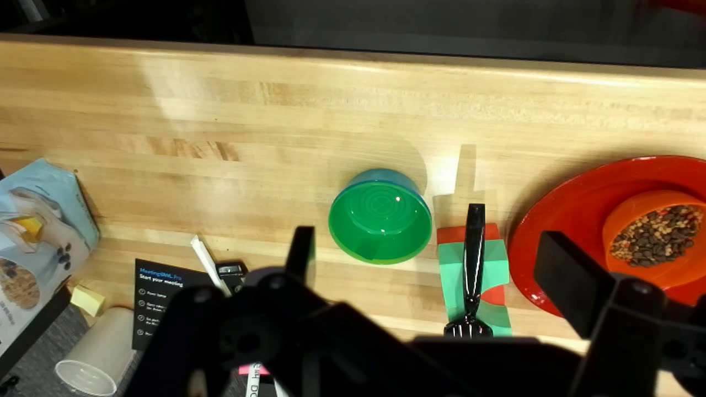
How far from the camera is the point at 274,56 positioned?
42.5 cm

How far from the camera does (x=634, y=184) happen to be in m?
0.44

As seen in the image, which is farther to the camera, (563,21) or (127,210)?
(563,21)

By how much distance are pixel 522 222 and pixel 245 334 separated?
424mm

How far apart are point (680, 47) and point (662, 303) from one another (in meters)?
1.61

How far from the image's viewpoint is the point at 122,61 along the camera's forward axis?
447mm

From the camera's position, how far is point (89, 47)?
1.460 ft

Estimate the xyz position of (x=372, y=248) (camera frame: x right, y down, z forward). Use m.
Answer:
(0.024, 0.063, 0.507)

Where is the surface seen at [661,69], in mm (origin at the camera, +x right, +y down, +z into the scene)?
(301, -126, 396)

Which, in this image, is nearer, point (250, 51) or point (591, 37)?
point (250, 51)

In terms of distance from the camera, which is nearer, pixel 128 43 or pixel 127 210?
pixel 128 43

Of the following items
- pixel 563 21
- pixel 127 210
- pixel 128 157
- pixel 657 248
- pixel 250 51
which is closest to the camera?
pixel 250 51

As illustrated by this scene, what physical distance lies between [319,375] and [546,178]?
43.7 centimetres

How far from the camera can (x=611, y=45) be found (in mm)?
1308

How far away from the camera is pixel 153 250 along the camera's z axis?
0.62 m

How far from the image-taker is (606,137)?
0.42 metres

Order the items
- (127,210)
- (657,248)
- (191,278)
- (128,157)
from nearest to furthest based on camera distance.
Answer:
(657,248) → (128,157) → (127,210) → (191,278)

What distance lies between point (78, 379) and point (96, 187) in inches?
13.70

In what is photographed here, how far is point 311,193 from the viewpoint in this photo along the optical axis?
1.701 ft

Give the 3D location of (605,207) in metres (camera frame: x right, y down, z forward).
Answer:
(0.291, 0.010, 0.468)

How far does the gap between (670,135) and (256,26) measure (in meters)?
1.32

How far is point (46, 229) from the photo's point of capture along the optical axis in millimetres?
503

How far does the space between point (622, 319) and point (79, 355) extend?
2.521 ft
